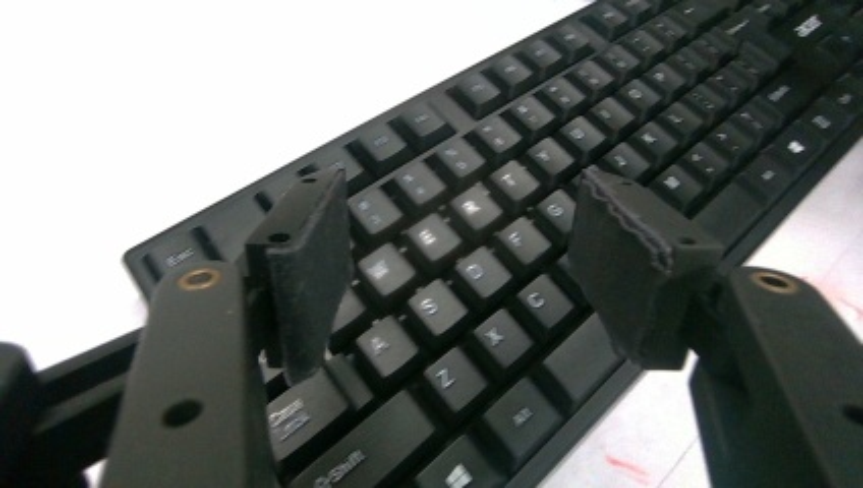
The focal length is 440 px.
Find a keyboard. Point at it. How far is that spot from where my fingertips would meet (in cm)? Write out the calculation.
Where the fingertips would meet: at (451, 224), depth ≈ 10.8 cm
Keyboard: at (697, 96), depth ≈ 18.7 cm
Ahead = object depth - fingertip depth = 18.7 - 10.8 = 7.9 cm
Right of the fingertips ≈ 10.8 cm
Down from the fingertips ≈ -5.8 cm
Distance = √(ahead² + right² + down²) = √(7.9² + 10.8² + (-5.8)²) = 14.6 cm
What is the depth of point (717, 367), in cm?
6.9
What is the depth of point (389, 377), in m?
0.122
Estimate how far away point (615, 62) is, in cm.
19.0
